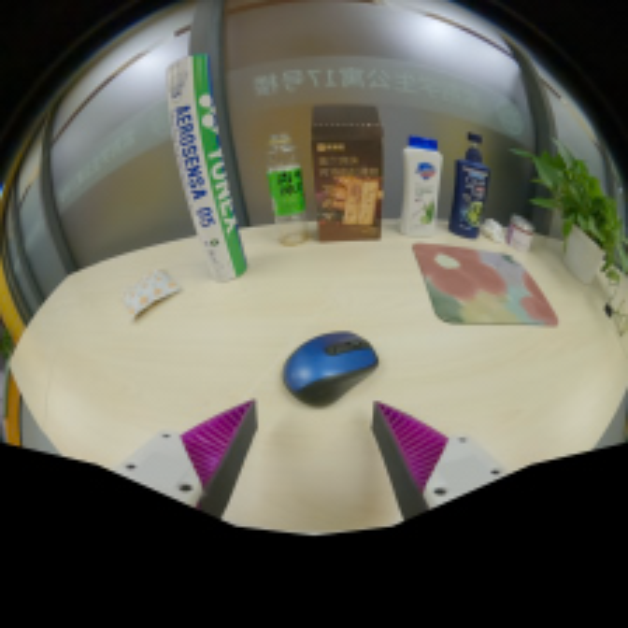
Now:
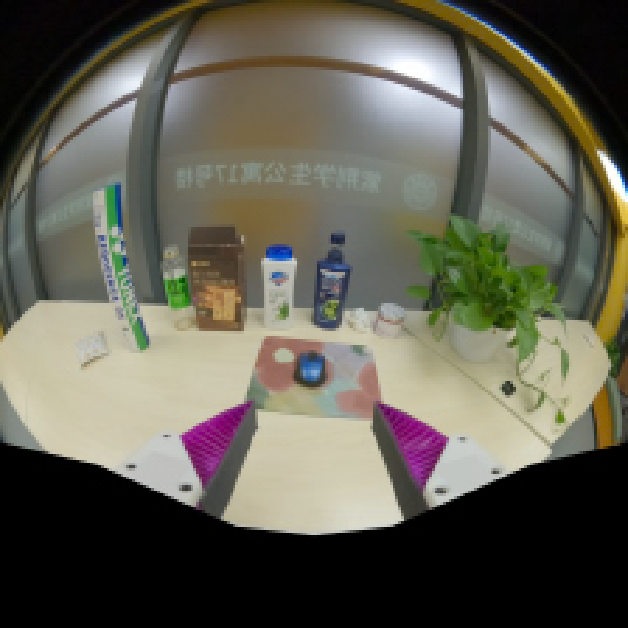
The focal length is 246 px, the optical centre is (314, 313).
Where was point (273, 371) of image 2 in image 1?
[447, 278]
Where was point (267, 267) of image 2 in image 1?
[413, 157]
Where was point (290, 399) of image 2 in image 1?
[483, 307]
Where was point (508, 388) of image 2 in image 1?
[608, 310]
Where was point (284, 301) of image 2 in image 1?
[431, 200]
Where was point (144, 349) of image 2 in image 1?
[240, 273]
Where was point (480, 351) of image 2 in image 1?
[589, 271]
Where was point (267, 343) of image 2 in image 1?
[420, 249]
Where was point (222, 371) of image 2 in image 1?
[383, 282]
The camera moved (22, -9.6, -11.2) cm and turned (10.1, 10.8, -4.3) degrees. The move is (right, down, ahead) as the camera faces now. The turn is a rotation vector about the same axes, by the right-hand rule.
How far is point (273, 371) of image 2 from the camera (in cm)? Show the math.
In image 1: (447, 278)
Lens distortion: too large to triangulate
Depth ≈ 48.2 cm
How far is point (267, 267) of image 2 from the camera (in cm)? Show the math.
In image 1: (413, 157)
Lens distortion: too large to triangulate
Depth ≈ 51.7 cm
